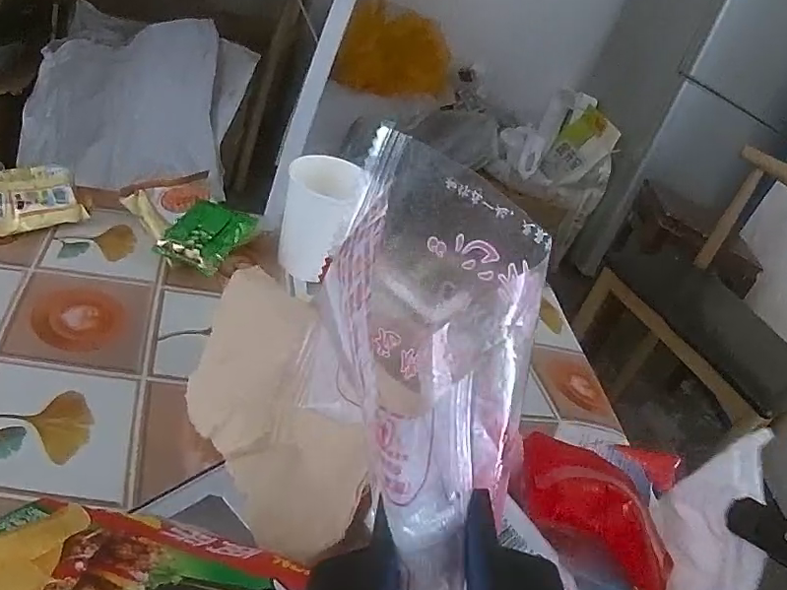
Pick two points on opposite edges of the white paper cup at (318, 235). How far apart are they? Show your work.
Real size ≈ 10.3 cm
Endpoints: (312, 282), (330, 155)
Apparent size = sqrt((330 - 312)^2 + (282 - 155)^2) = 128 px
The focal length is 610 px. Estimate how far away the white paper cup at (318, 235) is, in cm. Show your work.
Distance from the camera = focal length * real size / apparent size = 610 * 10.3 / 128 = 49.1 cm
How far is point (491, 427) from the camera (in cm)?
12.4
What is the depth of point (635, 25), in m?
1.765
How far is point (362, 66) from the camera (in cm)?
156.8
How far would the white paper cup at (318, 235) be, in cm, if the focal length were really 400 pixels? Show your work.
Distance from the camera = focal length * real size / apparent size = 400 * 10.3 / 128 = 32.2 cm
